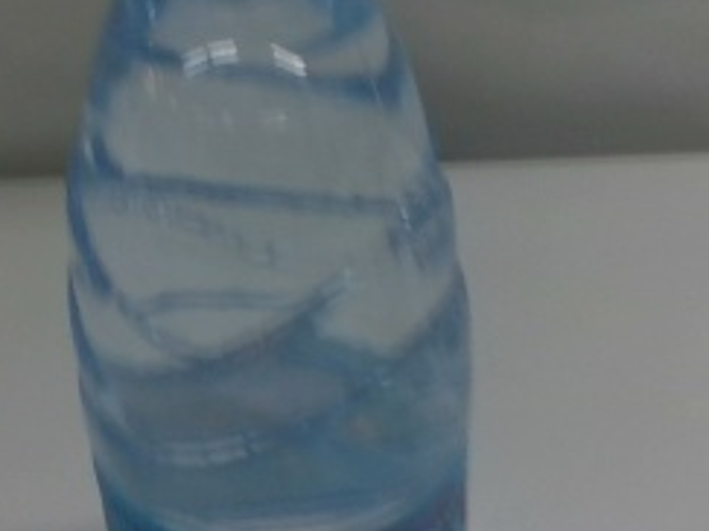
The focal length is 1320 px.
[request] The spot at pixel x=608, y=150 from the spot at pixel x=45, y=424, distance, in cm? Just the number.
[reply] 20
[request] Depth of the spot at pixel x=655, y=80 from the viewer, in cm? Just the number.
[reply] 41
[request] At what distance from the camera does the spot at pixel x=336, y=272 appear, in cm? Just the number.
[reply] 19
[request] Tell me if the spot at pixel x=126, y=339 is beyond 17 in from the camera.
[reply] No
